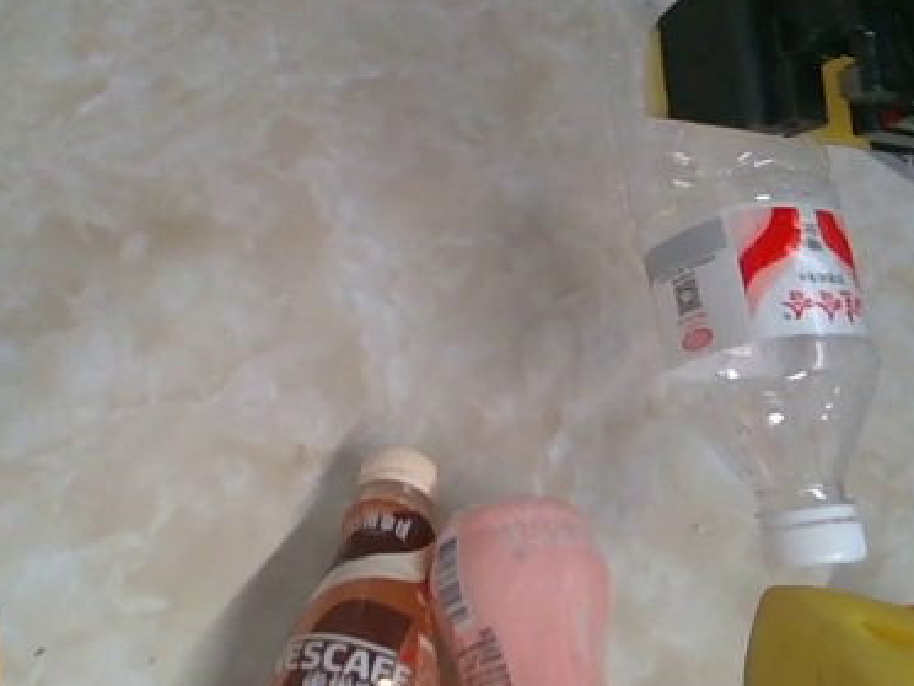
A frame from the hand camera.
Input: From the camera's viewpoint, would 'go right of the pink bottle near (534,662)' be a good hint for finding the brown-label bottle near (352,674)?
Output: No.
Input: If you stuck a marker halfway between the pink bottle near (534,662) and the brown-label bottle near (352,674), which side of the marker would the pink bottle near (534,662) be on, left or right?
Output: Right.
